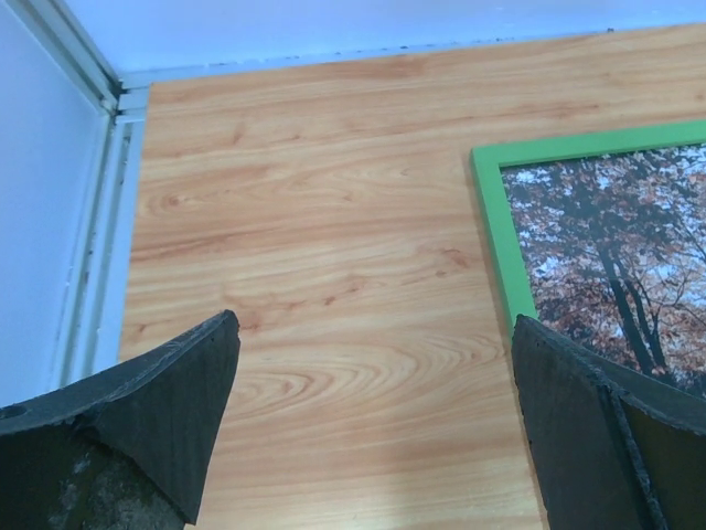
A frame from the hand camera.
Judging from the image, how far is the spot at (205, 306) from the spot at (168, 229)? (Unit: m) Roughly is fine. 0.09 m
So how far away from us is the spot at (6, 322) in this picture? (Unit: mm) 401 mm
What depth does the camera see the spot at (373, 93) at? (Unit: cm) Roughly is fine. 49 cm
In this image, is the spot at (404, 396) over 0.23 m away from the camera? yes
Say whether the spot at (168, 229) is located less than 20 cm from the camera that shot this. no
